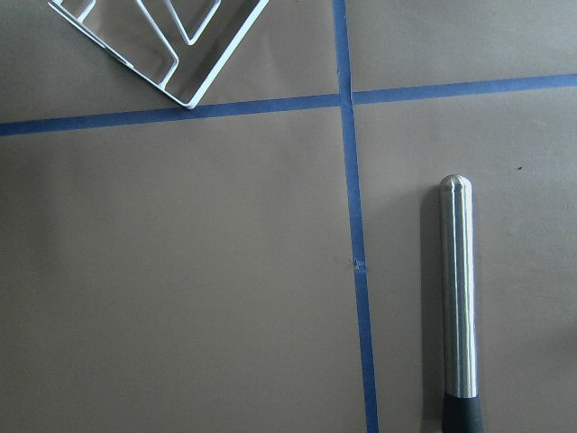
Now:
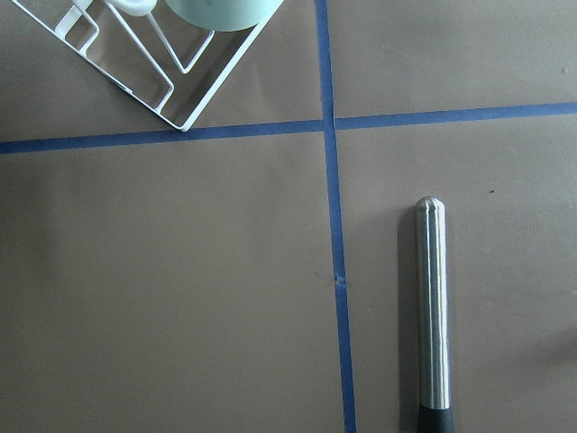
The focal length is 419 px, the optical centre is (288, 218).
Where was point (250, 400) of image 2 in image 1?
[267, 392]
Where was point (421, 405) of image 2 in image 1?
[447, 394]
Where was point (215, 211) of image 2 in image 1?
[226, 194]
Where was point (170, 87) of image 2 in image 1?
[175, 61]
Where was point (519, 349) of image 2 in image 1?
[548, 333]
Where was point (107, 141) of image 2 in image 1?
[108, 120]
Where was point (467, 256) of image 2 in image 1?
[493, 237]
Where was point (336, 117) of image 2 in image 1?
[354, 91]
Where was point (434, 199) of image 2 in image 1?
[460, 177]
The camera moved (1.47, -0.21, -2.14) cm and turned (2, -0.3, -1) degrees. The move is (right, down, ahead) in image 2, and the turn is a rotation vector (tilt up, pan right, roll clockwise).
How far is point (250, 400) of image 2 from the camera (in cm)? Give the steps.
In image 1: (267, 392)
Lens distortion: small
With the camera's turn undone = (267, 392) rotated by (-2, 0.3, 1) degrees = (266, 409)
Shift in x = 266 − 250 = 16 px
Pixels from centre = 266 − 288 = -22 px
Depth = (focal length × move right − pixels from centre × move ahead) / shift = (419 × 1.47 − (-22) × (-2.14)) / 16 = (615.93 − 47.08) / 16 = 568.85 / 16 = 35.6 cm
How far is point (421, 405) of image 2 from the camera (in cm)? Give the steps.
In image 1: (447, 394)
Lens distortion: small
With the camera's turn undone = (447, 394) rotated by (-2, 0.3, 1) degrees = (449, 415)
Shift in x = 449 − 421 = 28 px
Pixels from centre = 449 − 288 = 161 px
Depth = (focal length × move right − pixels from centre × move ahead) / shift = (419 × 1.47 − 161 × (-2.14)) / 28 = (615.93 − (-344.54)) / 28 = 960.47 / 28 = 34.3 cm
